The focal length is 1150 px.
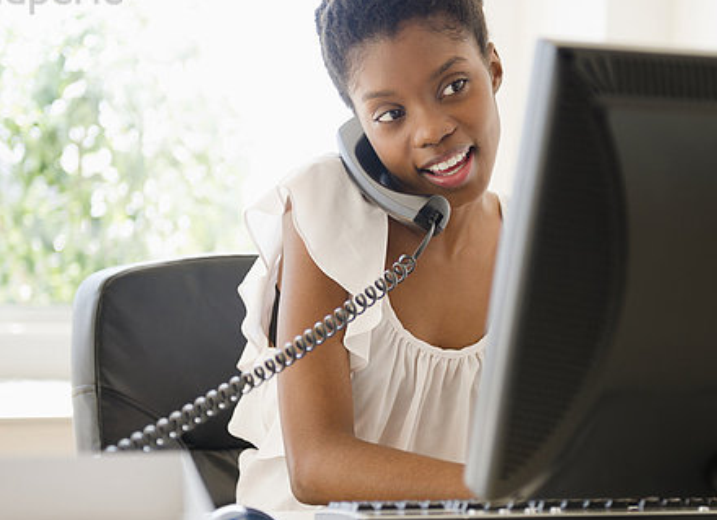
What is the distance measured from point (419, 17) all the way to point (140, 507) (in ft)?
3.49

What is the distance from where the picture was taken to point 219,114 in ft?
10.1

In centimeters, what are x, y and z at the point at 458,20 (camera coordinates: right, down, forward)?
(13, -31, 150)

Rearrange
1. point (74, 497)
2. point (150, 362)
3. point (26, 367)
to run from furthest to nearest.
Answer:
point (26, 367), point (150, 362), point (74, 497)

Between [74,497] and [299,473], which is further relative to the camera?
[299,473]

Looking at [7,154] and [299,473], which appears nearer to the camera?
[299,473]

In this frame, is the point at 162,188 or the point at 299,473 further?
the point at 162,188

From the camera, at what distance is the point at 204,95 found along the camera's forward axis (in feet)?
10.0

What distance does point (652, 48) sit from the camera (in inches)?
29.4

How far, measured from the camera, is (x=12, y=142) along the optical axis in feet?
9.57

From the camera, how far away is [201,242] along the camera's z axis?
10.1ft

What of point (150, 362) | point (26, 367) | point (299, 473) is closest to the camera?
point (299, 473)

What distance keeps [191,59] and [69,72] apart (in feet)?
1.04

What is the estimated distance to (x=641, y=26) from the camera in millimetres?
2944

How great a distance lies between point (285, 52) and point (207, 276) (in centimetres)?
154

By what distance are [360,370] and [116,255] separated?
1605 mm

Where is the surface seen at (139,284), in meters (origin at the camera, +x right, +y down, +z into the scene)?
(-0.31, 0.03, 1.62)

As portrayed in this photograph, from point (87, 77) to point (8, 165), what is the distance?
30 cm

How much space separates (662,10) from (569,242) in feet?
7.94

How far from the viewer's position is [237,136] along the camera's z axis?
3.09 metres

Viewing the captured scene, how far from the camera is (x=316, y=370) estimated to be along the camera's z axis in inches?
55.8

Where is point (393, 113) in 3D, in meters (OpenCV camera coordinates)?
(0.04, -0.18, 1.45)

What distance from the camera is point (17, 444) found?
2425 mm
